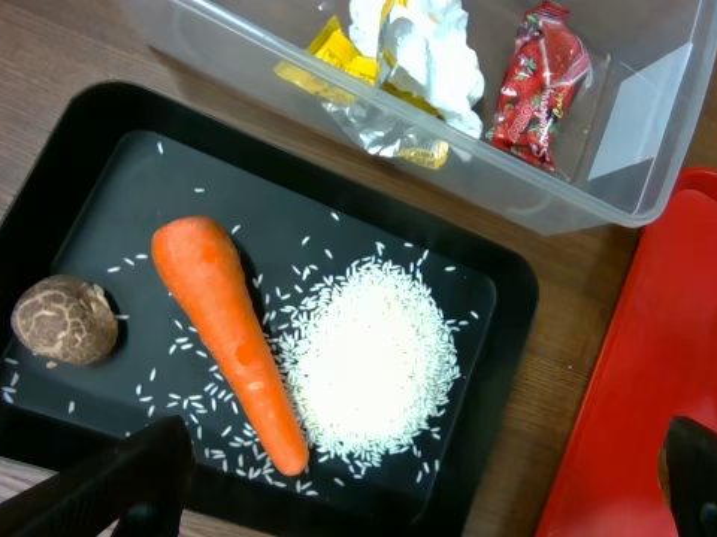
In image terms, the vertical direction the carrot must move to reach the red wrapper is up.
In the photo, the red wrapper appears, relative to the carrot, more to the right.
